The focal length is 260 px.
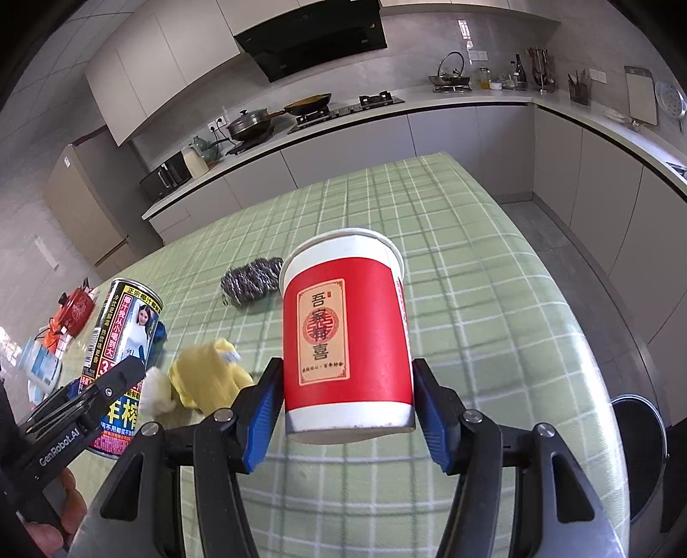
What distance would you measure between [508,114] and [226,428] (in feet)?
5.394

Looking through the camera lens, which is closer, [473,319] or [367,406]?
[367,406]

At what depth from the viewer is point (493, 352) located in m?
0.180

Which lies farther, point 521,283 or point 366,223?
point 366,223

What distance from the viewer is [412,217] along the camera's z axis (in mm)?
325

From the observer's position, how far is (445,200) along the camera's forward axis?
0.333 metres

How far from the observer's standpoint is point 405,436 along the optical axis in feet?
0.534

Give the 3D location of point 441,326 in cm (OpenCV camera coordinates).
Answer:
(8.1, 2.6, 21.2)

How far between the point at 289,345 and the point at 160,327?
34.3cm

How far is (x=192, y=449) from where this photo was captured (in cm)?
6.2

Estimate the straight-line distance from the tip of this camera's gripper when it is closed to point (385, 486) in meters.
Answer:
0.093

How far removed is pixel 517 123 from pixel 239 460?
1.682 m

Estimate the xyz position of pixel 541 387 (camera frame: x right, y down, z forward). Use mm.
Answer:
(144, 67, 145)

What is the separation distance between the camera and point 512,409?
14.6 cm

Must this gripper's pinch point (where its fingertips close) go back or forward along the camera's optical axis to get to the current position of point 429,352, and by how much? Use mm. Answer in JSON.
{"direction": "forward", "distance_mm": 71}

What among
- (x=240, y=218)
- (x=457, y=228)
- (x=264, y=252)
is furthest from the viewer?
(x=240, y=218)

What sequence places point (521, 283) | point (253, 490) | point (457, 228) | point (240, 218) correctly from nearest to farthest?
point (253, 490), point (521, 283), point (457, 228), point (240, 218)

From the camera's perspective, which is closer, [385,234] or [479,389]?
[479,389]

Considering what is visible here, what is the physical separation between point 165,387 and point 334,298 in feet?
0.802

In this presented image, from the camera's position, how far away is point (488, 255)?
0.245m

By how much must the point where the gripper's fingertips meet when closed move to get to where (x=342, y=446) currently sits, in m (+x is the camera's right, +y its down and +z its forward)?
(-0.002, 0.072, 0.041)

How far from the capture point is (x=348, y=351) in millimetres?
91

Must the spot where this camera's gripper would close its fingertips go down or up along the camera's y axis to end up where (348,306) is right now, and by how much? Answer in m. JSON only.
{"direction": "up", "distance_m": 0.033}

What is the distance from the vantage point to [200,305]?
34.3cm

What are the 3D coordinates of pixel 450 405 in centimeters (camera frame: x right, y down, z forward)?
(3.5, 3.6, 7.7)

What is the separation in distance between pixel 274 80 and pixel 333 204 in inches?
71.13

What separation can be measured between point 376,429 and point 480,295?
0.182 metres
